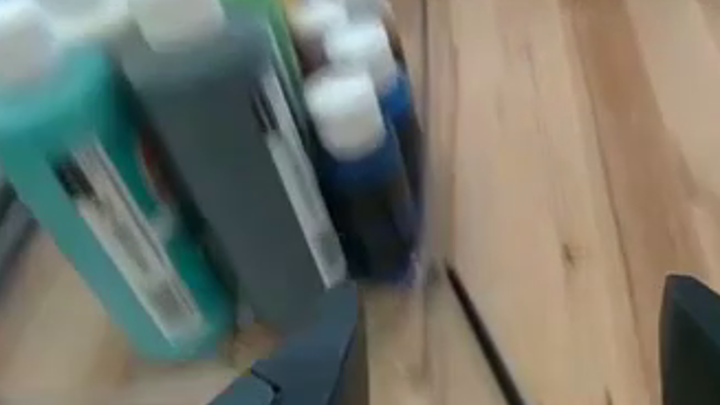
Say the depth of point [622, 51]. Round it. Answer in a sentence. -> From the lens, point [622, 51] is about 16 in away.
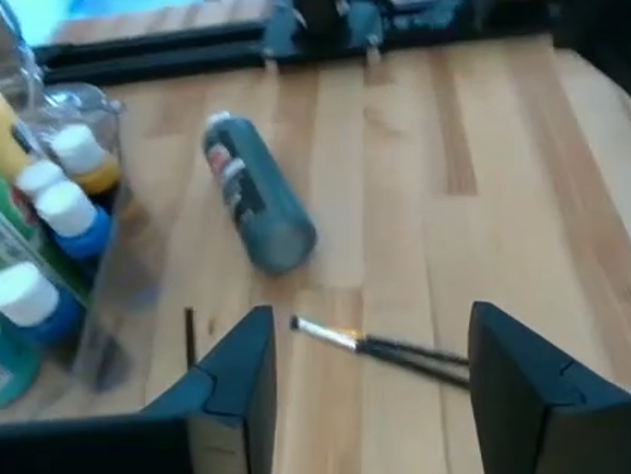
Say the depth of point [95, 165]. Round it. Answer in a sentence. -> From the lens, point [95, 165] is about 13 in away.
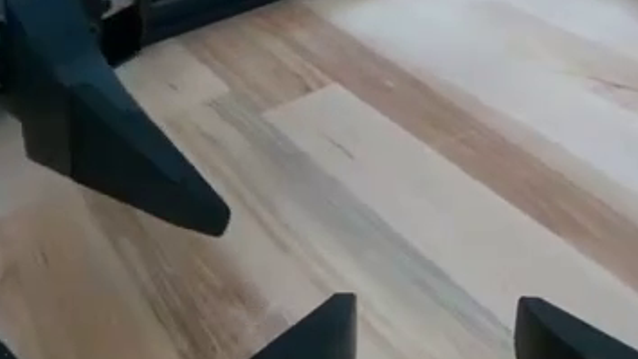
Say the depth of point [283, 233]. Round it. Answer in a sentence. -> From the lens, point [283, 233] is about 9 in away.
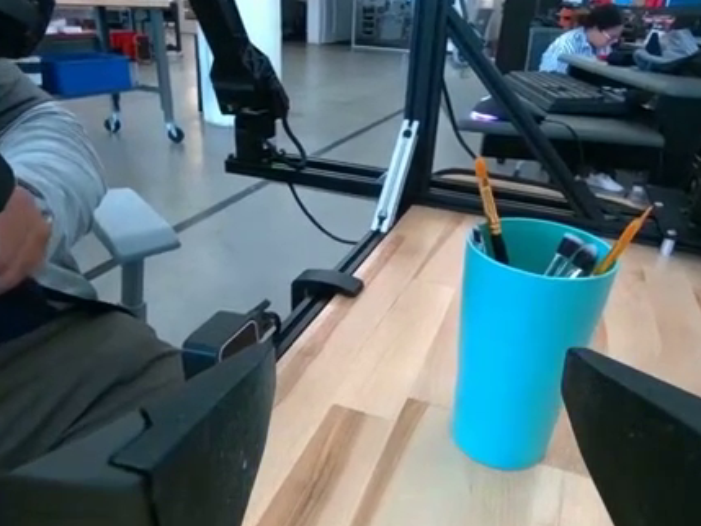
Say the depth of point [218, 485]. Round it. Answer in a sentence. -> From the lens, point [218, 485] is about 3 in away.
